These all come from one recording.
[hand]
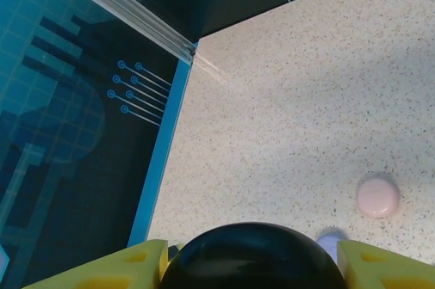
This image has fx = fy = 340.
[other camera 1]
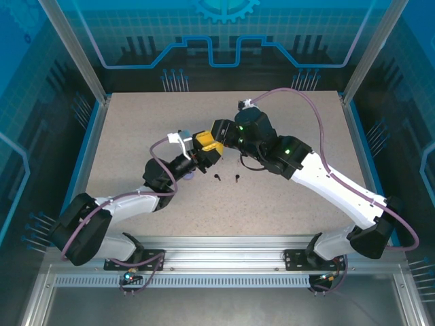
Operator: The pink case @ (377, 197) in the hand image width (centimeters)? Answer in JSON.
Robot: {"result_cm": 4.9}
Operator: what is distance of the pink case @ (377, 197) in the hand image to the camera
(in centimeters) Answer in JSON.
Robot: {"result_cm": 39.3}
